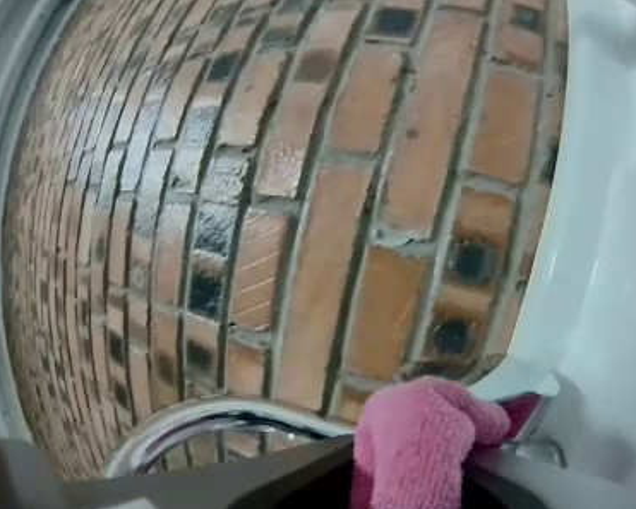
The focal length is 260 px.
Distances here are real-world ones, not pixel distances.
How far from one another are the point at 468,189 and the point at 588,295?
0.395 ft

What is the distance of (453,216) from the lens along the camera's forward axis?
0.608 feet

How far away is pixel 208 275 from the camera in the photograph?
272 mm

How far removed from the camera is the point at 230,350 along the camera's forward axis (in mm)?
259

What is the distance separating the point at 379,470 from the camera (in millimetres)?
62

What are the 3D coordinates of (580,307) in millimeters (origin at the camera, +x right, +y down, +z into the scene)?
(172, 28, 114)

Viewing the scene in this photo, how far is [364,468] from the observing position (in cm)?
6.6

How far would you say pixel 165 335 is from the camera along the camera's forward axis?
0.981 ft

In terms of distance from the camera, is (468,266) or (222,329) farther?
(222,329)

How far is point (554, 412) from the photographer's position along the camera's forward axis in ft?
0.333

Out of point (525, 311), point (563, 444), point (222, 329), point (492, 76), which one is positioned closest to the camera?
point (563, 444)

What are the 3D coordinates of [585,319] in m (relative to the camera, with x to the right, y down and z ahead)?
(0.171, 0.035, 0.108)

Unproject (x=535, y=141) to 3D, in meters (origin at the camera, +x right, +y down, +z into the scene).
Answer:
(0.167, -0.104, 0.162)

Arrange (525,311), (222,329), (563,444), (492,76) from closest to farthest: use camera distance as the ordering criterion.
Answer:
(563,444), (525,311), (492,76), (222,329)

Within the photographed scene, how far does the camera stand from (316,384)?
0.221 m

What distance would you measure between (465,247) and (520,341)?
3.46 inches

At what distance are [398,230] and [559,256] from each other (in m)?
0.126

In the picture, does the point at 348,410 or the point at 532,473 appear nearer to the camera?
the point at 532,473

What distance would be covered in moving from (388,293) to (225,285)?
160 millimetres

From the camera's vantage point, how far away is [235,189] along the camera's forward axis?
0.263m

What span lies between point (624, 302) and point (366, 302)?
0.186 m

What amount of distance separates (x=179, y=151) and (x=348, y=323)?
27.2cm

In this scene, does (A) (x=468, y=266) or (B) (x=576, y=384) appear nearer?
(B) (x=576, y=384)
